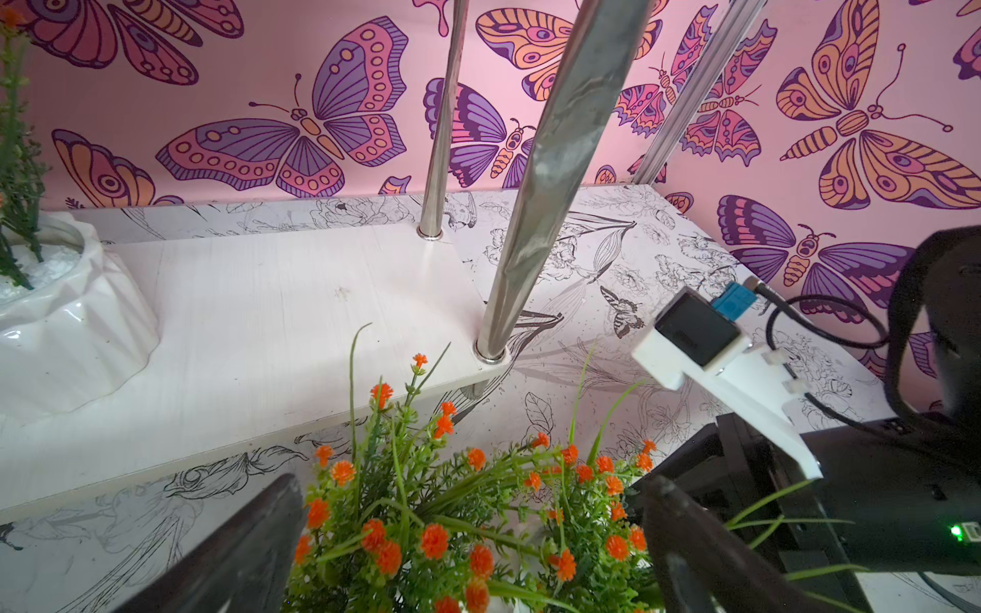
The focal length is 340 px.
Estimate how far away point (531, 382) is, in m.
0.376
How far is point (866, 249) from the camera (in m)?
0.530
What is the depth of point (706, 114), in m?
0.698
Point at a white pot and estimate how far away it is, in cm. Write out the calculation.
Pixel: (79, 339)
Endpoints: (79, 222), (79, 406)
Size in pixels = 406 - 222 = 184 px
True size ~ 10.5 cm
Depth = focal length * true size / size in pixels = 340 * 10.5 / 184 = 19.4 cm
